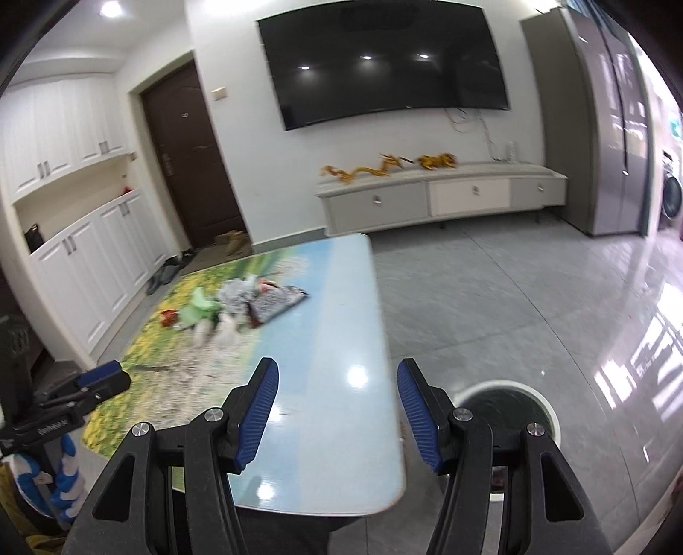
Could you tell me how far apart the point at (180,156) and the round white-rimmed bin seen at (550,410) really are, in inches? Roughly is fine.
119 in

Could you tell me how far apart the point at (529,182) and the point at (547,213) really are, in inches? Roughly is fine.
22 in

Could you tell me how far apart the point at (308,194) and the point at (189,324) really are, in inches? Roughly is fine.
57 in

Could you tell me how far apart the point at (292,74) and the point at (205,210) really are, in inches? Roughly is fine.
65 in

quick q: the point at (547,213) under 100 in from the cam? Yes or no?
yes

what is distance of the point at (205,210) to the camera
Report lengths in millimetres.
2315 mm

